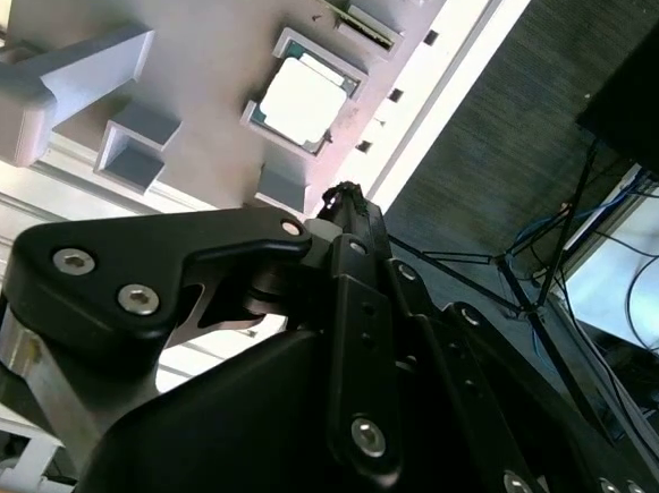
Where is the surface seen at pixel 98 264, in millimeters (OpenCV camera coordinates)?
(-40, 3, 78)

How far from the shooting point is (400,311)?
0.111 metres

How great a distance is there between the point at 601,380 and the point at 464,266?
0.447 meters

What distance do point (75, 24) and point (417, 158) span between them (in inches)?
9.09

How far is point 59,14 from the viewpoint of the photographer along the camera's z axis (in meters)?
0.258

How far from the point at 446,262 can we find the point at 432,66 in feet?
3.495

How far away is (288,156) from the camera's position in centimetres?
30.8

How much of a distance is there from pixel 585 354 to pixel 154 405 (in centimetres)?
117.2

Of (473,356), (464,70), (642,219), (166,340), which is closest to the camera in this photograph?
(166,340)

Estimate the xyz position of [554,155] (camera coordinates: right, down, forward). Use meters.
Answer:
(0.605, -0.244, 1.210)

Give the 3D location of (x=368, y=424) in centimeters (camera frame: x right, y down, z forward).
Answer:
(0.6, 2.7, 6.8)

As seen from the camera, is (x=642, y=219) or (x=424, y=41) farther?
(x=642, y=219)

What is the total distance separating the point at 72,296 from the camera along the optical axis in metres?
0.070

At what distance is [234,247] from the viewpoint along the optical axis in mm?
102

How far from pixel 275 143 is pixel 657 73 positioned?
1.067m

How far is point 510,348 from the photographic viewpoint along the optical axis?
11.6cm

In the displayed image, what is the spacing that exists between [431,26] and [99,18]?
198 millimetres

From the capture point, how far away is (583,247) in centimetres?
122.7

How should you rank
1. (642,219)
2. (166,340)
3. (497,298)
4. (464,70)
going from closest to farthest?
(166,340), (464,70), (497,298), (642,219)

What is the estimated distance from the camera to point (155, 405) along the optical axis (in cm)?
6.4

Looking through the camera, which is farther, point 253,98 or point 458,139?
point 458,139

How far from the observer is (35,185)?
1.054 ft

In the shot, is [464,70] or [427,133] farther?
[427,133]
